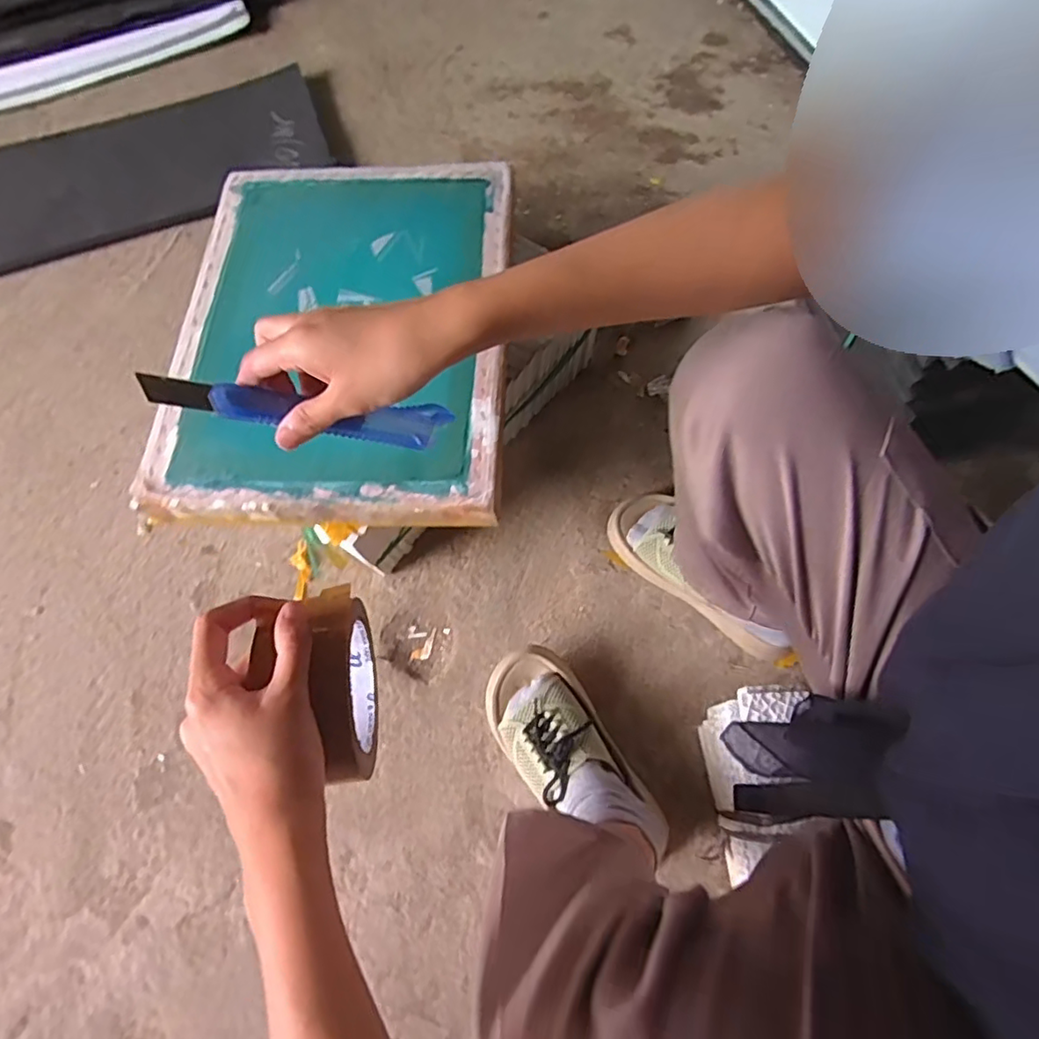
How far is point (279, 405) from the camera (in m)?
0.336
